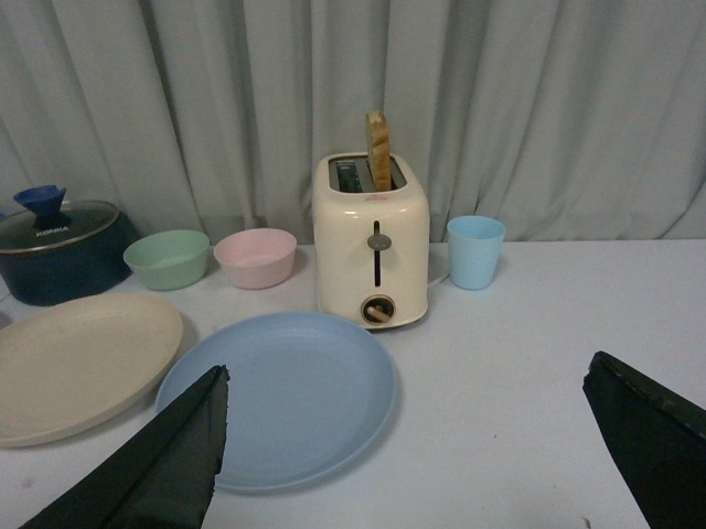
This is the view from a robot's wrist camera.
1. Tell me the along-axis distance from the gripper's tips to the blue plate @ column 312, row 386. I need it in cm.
24.9 cm
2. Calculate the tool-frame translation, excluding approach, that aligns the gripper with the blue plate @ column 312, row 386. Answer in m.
left by 0.050 m and down by 0.254 m
